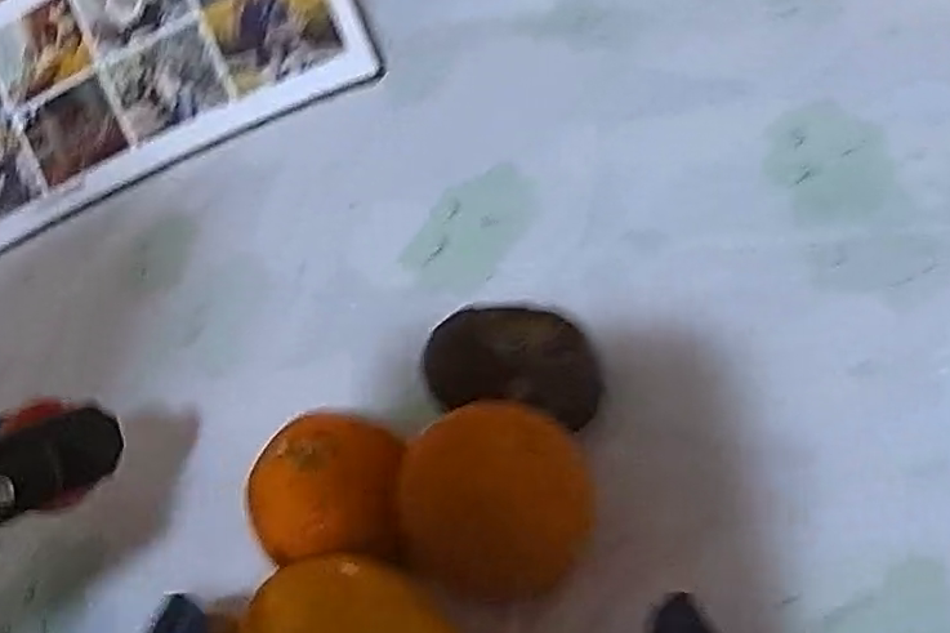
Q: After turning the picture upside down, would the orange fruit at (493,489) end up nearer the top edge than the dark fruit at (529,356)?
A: Yes
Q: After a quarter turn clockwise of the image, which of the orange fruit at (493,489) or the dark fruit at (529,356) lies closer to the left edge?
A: The orange fruit
